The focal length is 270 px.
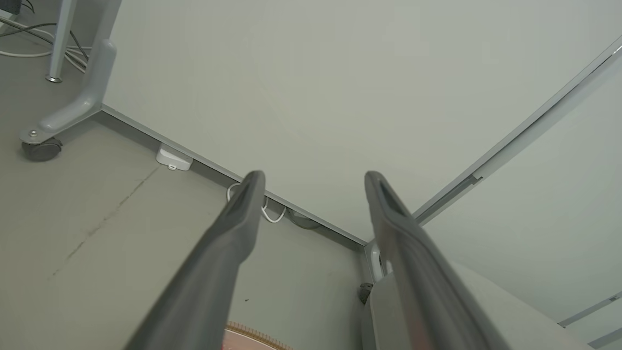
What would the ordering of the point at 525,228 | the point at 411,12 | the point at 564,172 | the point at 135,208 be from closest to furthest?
the point at 411,12
the point at 135,208
the point at 564,172
the point at 525,228

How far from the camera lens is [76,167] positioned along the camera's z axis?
0.620m

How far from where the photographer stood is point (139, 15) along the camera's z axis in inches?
22.52

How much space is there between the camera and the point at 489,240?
0.948m

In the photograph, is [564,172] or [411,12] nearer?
[411,12]

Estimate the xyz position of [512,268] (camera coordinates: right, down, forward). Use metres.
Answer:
(0.810, 0.377, 1.031)

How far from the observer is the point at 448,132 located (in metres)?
0.711

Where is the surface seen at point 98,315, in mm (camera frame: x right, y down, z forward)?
(-365, 241, 470)

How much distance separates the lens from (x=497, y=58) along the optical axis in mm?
595

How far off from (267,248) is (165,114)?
1.509ft

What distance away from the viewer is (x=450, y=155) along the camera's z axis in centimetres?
75.2

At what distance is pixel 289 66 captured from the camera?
2.054 feet

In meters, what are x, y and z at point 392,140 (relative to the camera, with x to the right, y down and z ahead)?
(0.226, -0.097, 0.728)

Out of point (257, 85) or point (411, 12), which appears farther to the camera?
point (257, 85)

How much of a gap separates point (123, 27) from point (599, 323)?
1.974 m

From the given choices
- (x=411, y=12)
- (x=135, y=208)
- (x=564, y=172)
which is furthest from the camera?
(x=564, y=172)

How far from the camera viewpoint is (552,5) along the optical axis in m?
0.524

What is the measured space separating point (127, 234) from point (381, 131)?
648 mm

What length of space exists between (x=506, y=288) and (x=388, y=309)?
0.824m

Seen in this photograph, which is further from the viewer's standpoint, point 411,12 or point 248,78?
point 248,78

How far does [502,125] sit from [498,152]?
0.091 meters

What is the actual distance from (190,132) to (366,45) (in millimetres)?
511

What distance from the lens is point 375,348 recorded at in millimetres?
622
